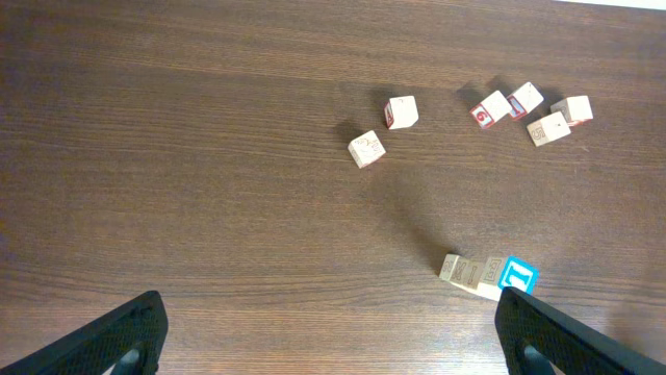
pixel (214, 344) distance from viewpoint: 369 mm
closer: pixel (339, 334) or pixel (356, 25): pixel (339, 334)
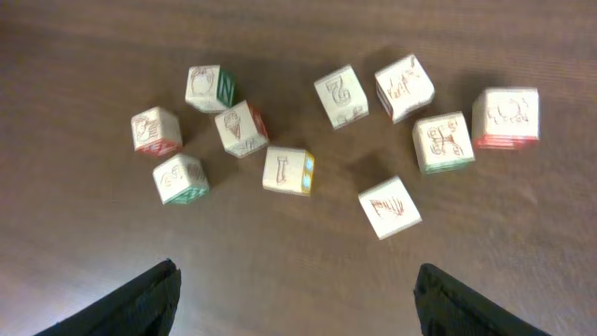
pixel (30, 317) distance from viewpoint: 304 mm
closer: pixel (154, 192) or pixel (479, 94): pixel (479, 94)
